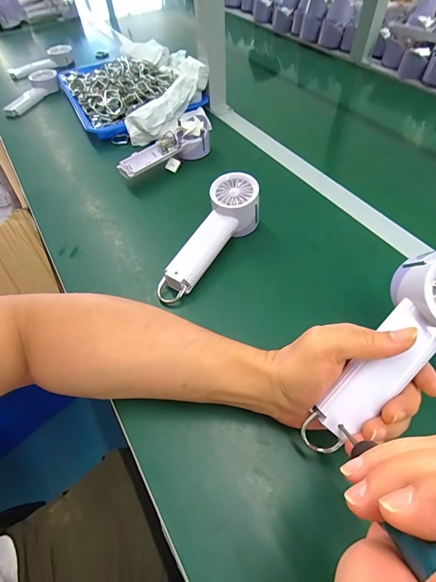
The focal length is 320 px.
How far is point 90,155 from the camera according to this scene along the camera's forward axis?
0.60 metres

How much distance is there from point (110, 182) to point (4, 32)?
3.423ft

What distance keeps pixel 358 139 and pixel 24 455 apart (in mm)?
1419

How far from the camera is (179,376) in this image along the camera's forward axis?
276mm

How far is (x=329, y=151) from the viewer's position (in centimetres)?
105.3

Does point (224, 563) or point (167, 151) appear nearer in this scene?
point (224, 563)

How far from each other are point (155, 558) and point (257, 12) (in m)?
1.39

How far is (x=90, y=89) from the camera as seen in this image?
0.69m

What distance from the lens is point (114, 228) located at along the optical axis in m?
0.48

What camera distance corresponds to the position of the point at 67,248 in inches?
17.70

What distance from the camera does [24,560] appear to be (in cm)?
37.7

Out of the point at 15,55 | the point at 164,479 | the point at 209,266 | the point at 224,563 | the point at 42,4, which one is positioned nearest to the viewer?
the point at 224,563

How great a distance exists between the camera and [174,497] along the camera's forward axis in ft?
0.90

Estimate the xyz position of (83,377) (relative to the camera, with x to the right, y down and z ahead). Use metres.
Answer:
(-0.120, 0.077, 0.287)

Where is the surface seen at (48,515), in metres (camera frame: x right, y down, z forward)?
(-0.220, 0.290, 0.416)

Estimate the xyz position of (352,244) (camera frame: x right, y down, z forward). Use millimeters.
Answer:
(178, -62, 424)

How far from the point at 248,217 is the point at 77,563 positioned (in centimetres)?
45.4

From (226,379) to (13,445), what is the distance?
1060 millimetres

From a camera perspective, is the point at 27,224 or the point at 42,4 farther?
the point at 42,4

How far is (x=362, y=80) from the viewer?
86.4 centimetres

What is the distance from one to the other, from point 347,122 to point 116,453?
1.03 m

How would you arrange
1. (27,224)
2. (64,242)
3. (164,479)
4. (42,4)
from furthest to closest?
(42,4), (27,224), (64,242), (164,479)

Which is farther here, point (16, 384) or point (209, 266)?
point (209, 266)
